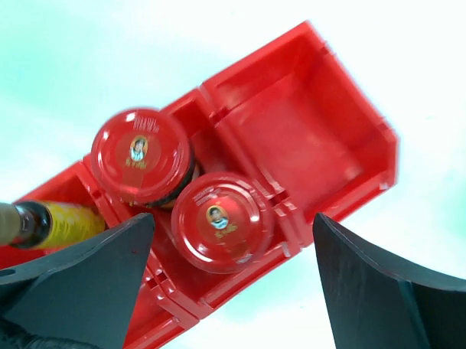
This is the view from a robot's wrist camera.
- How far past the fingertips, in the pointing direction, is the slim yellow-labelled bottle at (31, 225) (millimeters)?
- 30 millimeters.
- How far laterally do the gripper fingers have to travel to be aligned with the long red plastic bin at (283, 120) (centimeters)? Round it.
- Right 5 centimeters.
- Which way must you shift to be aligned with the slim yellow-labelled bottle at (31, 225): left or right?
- Left.
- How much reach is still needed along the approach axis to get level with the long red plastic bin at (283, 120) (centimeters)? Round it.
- 20 centimeters.
